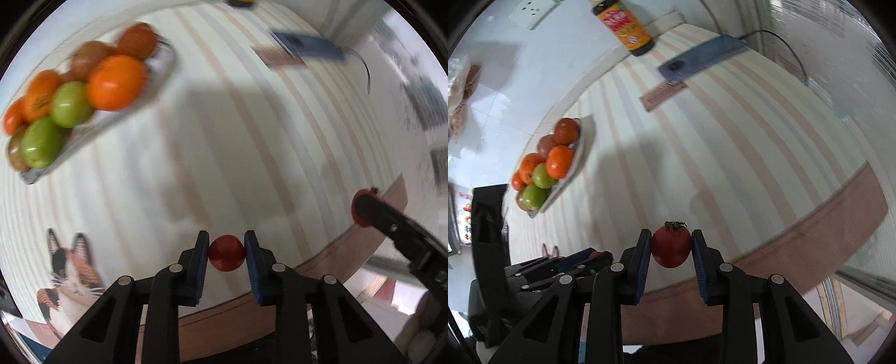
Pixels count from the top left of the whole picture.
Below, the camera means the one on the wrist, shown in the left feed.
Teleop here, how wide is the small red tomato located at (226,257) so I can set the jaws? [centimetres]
Approximately 2.6 cm.
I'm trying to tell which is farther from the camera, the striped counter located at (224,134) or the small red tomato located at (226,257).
I'd go with the striped counter.
